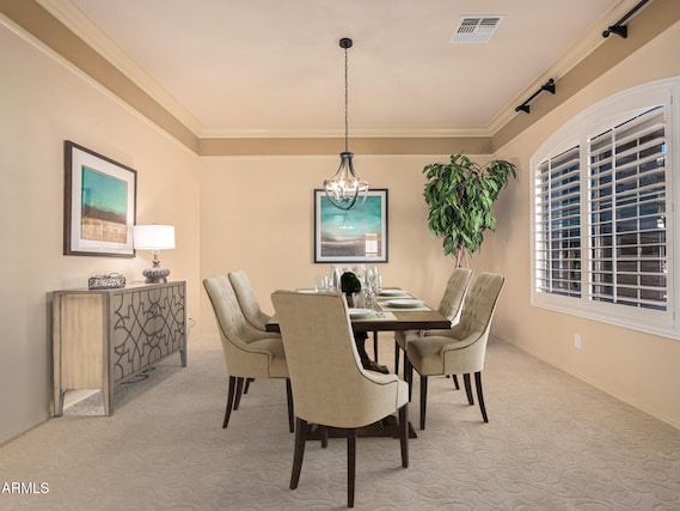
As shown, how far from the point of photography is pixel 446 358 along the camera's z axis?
8.64 feet

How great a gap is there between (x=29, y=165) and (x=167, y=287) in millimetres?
1541

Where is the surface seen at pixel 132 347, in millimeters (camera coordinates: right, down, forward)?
(-1622, 719, 3242)

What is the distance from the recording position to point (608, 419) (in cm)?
275

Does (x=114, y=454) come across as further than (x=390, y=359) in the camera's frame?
No

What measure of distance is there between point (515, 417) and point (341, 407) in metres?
1.61

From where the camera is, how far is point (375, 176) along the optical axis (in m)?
5.83

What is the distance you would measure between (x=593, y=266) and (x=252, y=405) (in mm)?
3044

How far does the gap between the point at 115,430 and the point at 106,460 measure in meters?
0.44

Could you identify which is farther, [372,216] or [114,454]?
[372,216]

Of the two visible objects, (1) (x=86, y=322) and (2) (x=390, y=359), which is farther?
(2) (x=390, y=359)

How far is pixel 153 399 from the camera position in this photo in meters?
3.30

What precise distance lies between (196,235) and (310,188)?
1701 millimetres

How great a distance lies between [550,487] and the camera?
1959mm

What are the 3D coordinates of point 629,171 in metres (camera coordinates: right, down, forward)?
(2.19, -0.63, 3.08)

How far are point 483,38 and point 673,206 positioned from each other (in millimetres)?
1931

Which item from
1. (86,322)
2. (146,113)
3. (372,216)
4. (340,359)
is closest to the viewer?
(340,359)

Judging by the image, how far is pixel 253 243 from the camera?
230 inches

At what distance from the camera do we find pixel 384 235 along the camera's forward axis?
5803 mm

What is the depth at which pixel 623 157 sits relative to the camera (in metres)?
3.09

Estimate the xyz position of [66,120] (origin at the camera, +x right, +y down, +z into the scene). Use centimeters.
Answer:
(-200, -99, 305)

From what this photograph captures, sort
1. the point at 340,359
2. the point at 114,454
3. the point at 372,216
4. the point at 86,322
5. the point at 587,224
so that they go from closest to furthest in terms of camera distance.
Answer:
the point at 340,359 < the point at 114,454 < the point at 86,322 < the point at 587,224 < the point at 372,216

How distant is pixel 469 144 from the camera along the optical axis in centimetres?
582
